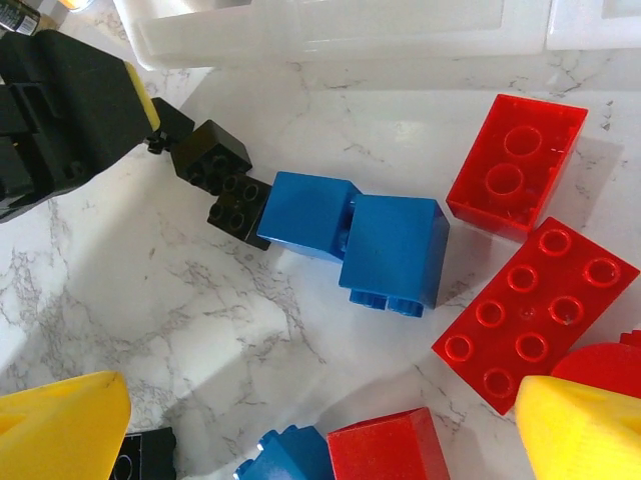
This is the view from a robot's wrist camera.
Work out how much the end effector should move sideways and vertically to point at the stray red lego located at <395, 447>.
=> right: 2.4 centimetres, down: 4.3 centimetres
How far forward of the tool tip is the stray red lego located at <395, 447>, along the tool axis?
=> 2.0 centimetres
